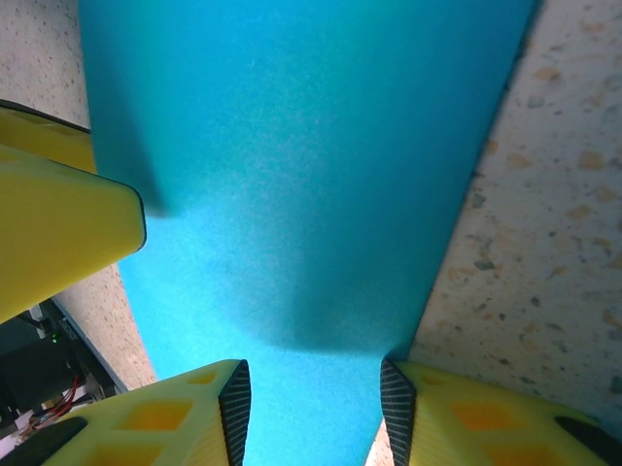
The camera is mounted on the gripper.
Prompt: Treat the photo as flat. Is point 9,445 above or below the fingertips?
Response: below

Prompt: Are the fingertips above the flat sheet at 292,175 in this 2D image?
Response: no

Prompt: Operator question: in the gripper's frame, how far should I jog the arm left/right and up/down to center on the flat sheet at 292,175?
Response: 0.6 cm to the left / 4.6 cm up

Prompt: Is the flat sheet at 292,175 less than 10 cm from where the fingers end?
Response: yes

